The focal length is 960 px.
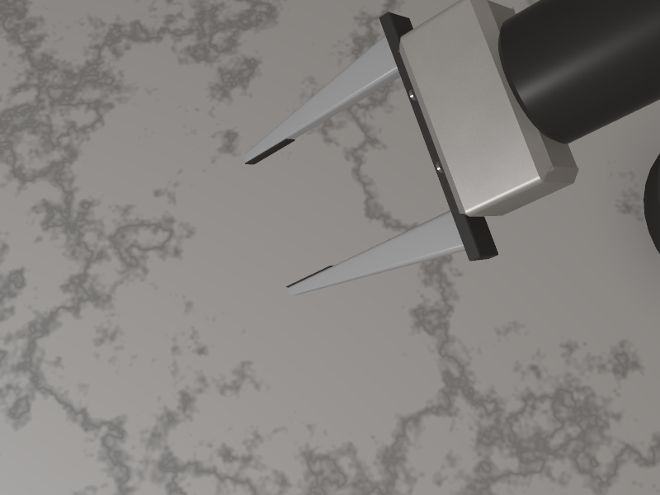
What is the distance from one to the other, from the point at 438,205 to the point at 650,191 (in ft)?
0.449

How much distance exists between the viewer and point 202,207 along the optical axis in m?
0.634

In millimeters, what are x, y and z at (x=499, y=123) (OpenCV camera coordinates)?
(68, -50, 385)

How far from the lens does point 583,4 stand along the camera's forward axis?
13.95 inches

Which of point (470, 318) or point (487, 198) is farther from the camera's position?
point (470, 318)

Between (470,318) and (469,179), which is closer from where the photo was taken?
(469,179)

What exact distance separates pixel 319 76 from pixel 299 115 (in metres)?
0.217

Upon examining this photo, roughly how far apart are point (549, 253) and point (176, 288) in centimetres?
24.2

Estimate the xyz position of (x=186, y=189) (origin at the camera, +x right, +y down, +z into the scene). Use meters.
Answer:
(-0.095, -0.039, 0.638)

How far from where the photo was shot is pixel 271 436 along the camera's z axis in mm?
582

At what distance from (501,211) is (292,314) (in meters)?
0.228

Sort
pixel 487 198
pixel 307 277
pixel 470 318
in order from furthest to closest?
pixel 470 318
pixel 307 277
pixel 487 198

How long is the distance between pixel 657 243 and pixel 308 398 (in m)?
0.246

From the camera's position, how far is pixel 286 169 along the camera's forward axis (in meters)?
0.644

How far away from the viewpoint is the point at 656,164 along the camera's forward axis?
0.627m

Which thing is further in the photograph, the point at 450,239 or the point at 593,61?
the point at 450,239

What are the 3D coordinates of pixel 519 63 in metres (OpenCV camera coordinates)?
(0.073, -0.071, 0.368)

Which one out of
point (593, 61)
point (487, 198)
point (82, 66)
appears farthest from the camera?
point (82, 66)

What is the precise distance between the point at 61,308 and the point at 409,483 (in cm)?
24.3

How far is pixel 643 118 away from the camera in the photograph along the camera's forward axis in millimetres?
662

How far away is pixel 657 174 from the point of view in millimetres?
613

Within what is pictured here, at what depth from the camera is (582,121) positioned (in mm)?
372

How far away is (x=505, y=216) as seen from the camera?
0.635m
